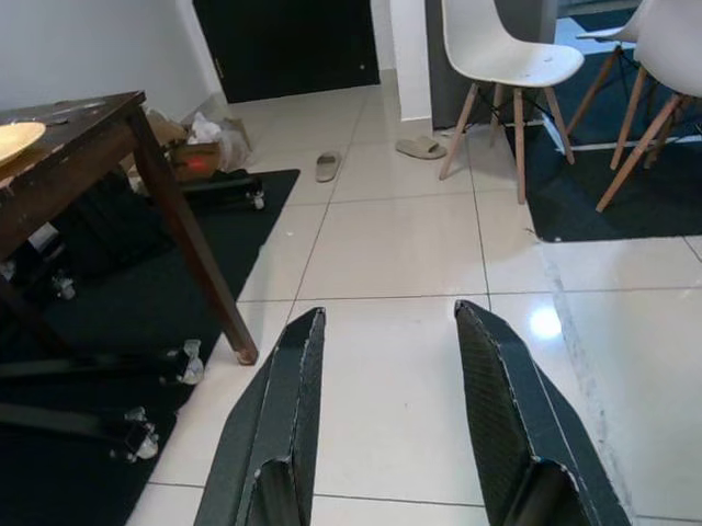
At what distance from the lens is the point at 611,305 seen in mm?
1036

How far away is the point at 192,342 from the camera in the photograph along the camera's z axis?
1.064m

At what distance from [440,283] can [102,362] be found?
0.827 m

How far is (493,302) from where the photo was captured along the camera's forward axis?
3.631 ft

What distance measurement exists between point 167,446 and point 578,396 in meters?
0.852

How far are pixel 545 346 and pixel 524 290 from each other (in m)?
0.177

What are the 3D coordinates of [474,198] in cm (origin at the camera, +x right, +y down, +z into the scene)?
(39.5, -20.9, 147.3)

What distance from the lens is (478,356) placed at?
0.097 m

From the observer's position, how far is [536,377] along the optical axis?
8.2 cm

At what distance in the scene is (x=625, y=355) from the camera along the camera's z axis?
0.931m

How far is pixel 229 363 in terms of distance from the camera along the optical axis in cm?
110.4

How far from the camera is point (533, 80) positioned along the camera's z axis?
1259 mm

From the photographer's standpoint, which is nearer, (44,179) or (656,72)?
(44,179)

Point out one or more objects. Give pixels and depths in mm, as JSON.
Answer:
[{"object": "dark wooden table", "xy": [77, 164], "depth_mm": 608}]

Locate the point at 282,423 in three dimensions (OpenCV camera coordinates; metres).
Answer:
(-0.011, 0.026, 0.071)

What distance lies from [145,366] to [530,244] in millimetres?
1018

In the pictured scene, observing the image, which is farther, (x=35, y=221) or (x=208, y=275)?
(x=208, y=275)
